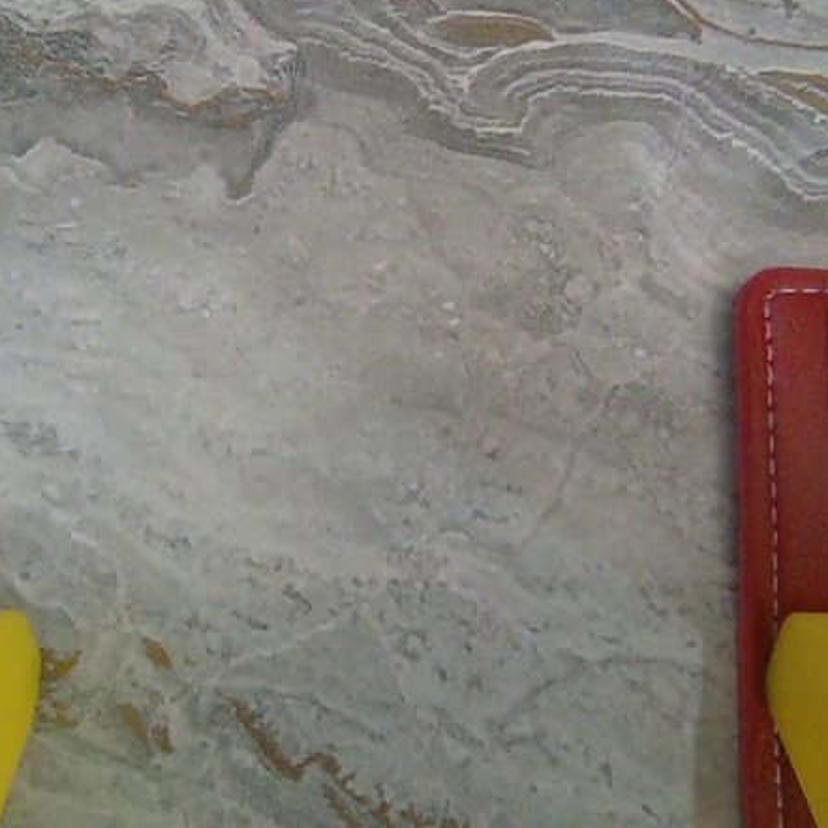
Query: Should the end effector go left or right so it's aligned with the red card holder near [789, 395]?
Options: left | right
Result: right
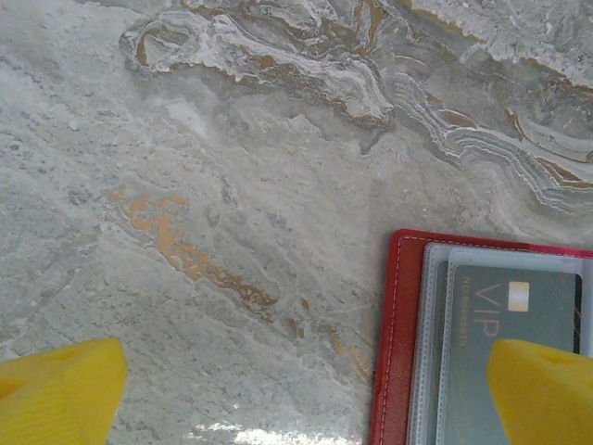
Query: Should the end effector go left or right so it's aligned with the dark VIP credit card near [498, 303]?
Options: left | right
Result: right
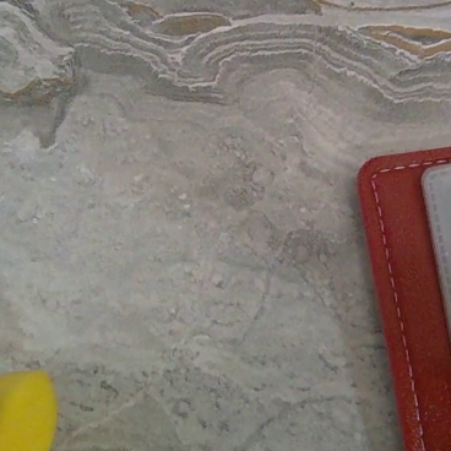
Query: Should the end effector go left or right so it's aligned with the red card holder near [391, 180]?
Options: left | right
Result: right
